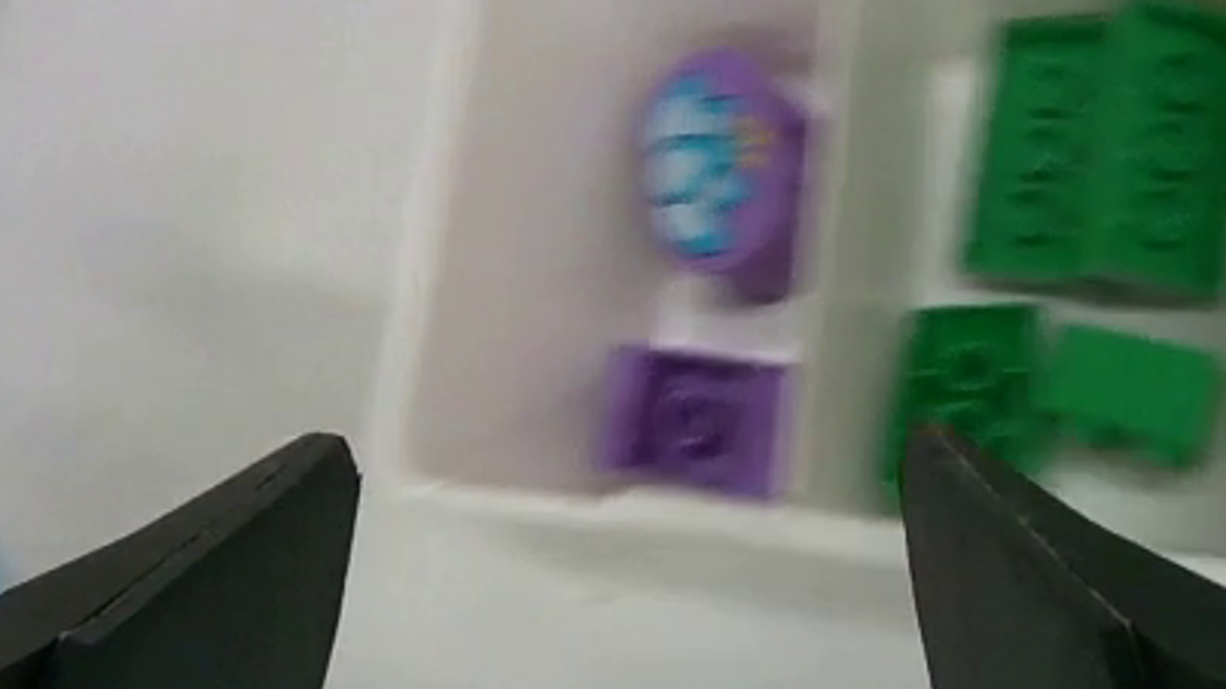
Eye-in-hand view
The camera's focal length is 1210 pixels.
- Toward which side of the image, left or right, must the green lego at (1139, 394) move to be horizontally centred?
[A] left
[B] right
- A
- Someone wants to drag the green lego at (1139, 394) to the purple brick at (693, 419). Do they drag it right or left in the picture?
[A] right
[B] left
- B
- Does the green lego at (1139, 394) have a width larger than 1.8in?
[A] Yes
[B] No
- B
